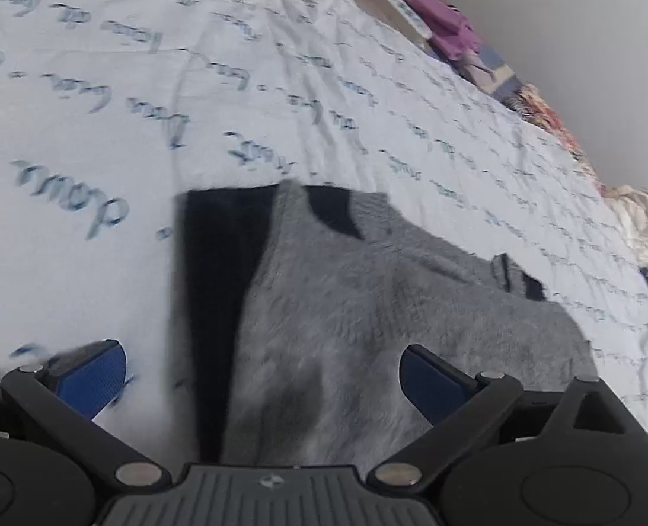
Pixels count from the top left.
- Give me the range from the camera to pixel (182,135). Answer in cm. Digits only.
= 20.5
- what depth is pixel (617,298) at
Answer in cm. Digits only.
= 65.2
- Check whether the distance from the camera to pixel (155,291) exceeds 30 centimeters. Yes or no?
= No.
